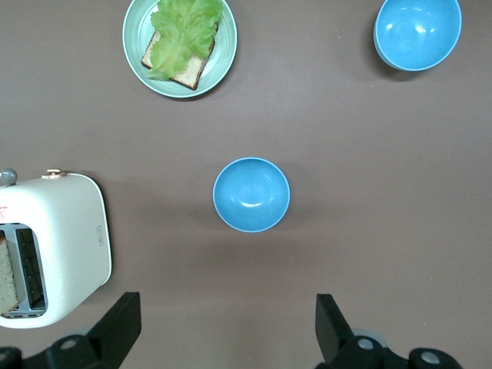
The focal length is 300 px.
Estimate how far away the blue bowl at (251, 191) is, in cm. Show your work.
Actual size ≈ 13.5 cm
Edge pixels: (213, 195), (289, 195)
Size in the image = 289 − 213 = 76 px
Distance from the camera = focal length × actual size / size in the image = 300 × 13.5 / 76 = 53.3 cm
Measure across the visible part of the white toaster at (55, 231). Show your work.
Actual size ≈ 25.5 cm
Edge pixels: (55, 169), (55, 321)
Size in the image = 321 − 169 = 152 px
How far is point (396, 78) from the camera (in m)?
0.53
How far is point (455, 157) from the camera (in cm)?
54.9
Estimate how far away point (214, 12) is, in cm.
49.8
